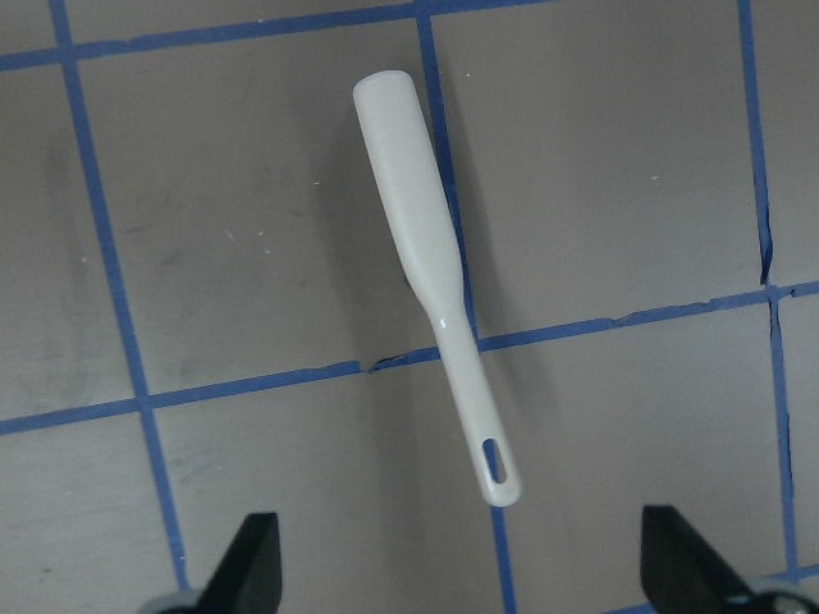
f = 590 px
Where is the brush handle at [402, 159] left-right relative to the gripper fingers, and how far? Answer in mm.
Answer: 20 mm to the left
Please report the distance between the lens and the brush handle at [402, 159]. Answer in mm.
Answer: 364 mm
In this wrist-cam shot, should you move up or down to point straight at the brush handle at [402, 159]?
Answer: up
